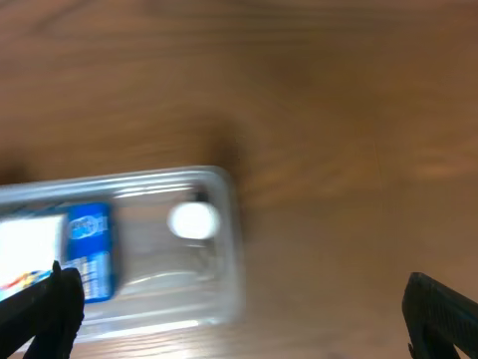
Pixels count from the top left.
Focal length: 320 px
Looking down from my wrist, is the container @ (222, 261) off to my left? Answer: Yes
How far must I push the gripper forward so the fingertips line up with the container @ (222, 261)? Answer in a sentence. Answer: The gripper's remaining advance to be level with the container @ (222, 261) is 0.223 meters.
